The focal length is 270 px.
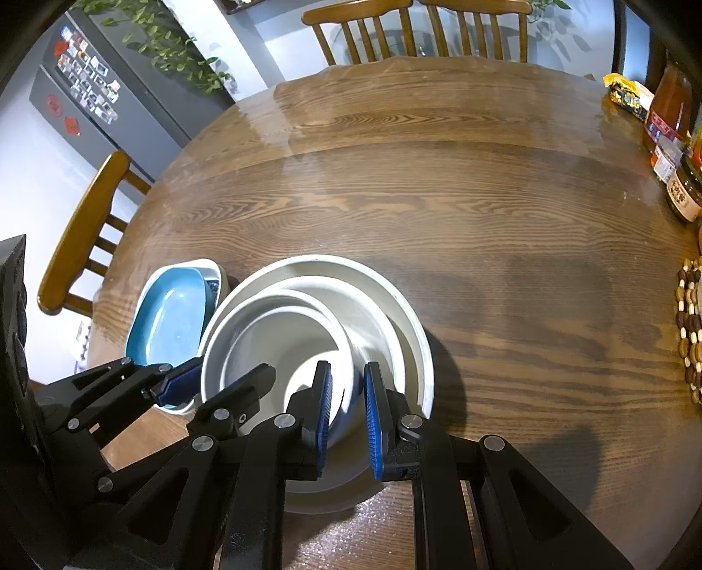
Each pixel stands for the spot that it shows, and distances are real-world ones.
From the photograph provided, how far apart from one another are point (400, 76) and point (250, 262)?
390 millimetres

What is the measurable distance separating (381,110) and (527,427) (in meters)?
0.380

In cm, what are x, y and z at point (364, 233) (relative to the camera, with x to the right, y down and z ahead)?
(1.4, -5.6, 22.2)

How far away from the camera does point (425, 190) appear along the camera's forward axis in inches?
8.69

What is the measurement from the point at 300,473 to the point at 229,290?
191 millimetres

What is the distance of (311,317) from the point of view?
125mm

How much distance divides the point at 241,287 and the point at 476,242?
0.566ft

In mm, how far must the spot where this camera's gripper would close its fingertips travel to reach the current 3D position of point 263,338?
53

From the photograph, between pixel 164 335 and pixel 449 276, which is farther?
pixel 164 335

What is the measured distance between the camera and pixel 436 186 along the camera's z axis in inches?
8.65

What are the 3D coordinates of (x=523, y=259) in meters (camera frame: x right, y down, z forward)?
(0.132, -0.030, 0.172)

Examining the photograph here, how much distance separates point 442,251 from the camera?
0.195 metres

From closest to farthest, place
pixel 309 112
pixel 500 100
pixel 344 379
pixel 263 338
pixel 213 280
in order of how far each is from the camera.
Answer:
pixel 344 379 → pixel 263 338 → pixel 213 280 → pixel 500 100 → pixel 309 112

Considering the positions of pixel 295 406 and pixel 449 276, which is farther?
pixel 449 276

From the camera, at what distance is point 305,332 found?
0.149m

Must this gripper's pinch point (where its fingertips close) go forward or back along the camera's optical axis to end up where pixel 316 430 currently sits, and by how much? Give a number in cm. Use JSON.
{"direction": "back", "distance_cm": 5.4}

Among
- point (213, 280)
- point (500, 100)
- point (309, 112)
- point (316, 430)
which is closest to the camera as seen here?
point (316, 430)

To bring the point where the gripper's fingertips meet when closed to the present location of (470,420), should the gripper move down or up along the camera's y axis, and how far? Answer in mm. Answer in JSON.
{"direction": "down", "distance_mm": 39}

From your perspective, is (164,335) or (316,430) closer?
(316,430)

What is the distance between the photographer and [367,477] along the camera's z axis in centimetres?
10.3

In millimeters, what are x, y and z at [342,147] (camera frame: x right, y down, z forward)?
(-7, -178, 280)

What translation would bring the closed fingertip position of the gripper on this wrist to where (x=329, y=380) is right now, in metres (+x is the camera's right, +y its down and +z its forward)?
(-0.009, -0.004, -0.023)

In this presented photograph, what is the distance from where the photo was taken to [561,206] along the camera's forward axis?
0.574 ft

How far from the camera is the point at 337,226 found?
234 millimetres

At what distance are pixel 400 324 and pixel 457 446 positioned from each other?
69 mm

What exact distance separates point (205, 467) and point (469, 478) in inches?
3.01

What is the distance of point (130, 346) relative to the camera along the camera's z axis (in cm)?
22.0
